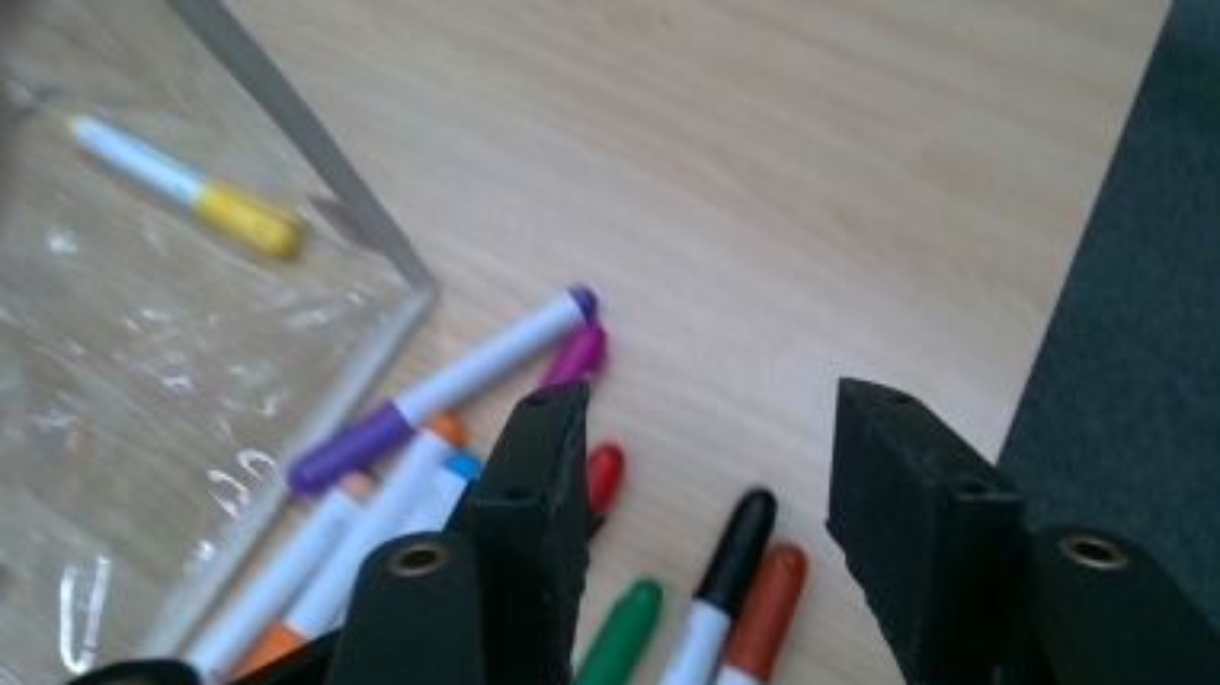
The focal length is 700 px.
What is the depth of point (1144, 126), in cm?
119.6
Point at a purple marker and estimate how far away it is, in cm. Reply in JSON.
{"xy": [350, 452], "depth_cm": 25.4}
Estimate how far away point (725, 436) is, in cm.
27.2
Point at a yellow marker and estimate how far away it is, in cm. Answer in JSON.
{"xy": [264, 225], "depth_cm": 29.4}
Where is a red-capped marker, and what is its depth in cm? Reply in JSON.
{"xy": [779, 584], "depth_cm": 23.6}
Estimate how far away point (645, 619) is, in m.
0.231
